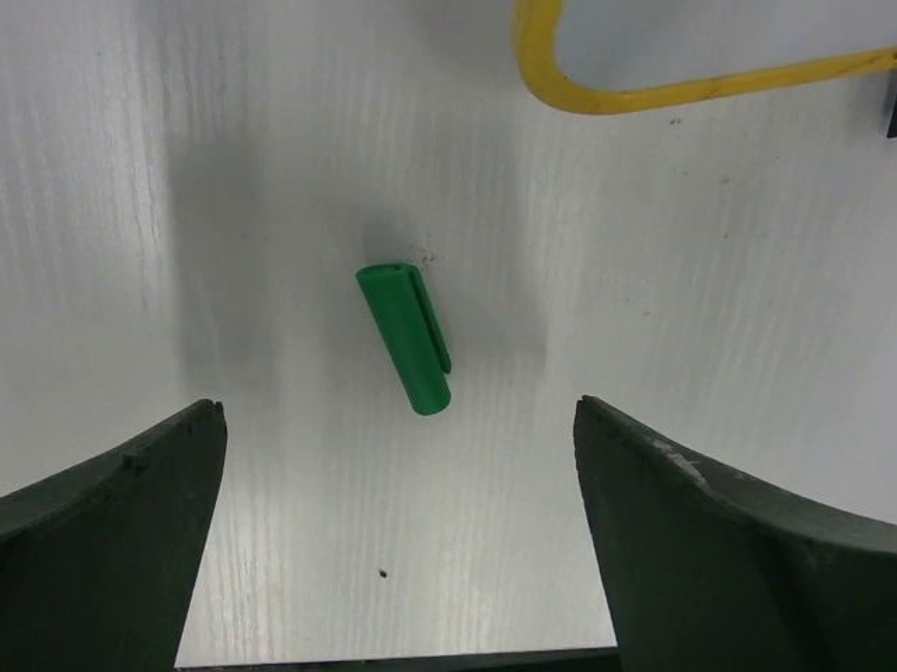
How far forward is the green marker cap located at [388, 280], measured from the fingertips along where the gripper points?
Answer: 2.0 cm
